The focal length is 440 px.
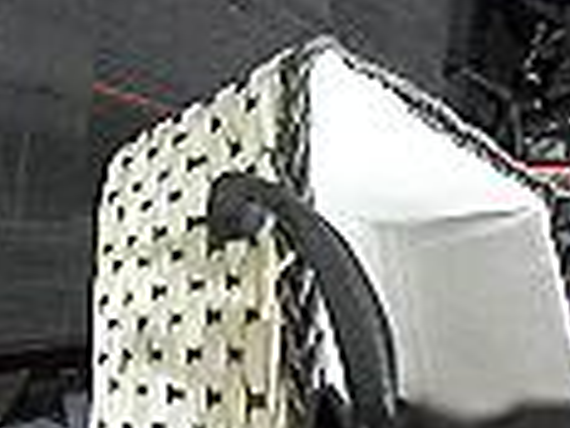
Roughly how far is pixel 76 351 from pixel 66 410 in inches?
10.45

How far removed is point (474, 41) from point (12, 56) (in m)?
1.847

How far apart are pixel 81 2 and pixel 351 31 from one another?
802mm

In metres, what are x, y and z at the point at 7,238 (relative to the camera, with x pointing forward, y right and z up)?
(0.676, -0.440, -0.039)

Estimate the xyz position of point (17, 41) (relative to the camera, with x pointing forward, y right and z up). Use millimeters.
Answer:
(685, -428, 275)

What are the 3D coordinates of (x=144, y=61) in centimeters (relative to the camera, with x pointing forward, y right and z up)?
(84.8, -27.3, 29.7)

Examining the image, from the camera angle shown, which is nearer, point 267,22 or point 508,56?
point 267,22

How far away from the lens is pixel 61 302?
2.427 feet

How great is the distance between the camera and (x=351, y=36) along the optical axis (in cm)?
131.5

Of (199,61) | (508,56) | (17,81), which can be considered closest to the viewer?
(17,81)

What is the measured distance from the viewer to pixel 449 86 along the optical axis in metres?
1.784

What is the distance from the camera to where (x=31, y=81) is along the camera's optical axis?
700 millimetres

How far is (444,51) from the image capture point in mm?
1751

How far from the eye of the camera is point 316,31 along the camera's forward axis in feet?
3.946

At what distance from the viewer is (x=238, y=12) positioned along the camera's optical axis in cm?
100.8

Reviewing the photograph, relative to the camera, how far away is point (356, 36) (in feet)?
4.386

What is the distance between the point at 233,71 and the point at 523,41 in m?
1.745

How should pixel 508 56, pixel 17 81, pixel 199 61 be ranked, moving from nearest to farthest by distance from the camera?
pixel 17 81
pixel 199 61
pixel 508 56

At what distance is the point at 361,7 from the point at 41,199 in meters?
1.081

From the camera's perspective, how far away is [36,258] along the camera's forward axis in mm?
708

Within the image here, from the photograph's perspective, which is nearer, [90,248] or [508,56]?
[90,248]

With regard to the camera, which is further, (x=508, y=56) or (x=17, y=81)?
(x=508, y=56)

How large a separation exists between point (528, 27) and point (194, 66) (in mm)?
1906
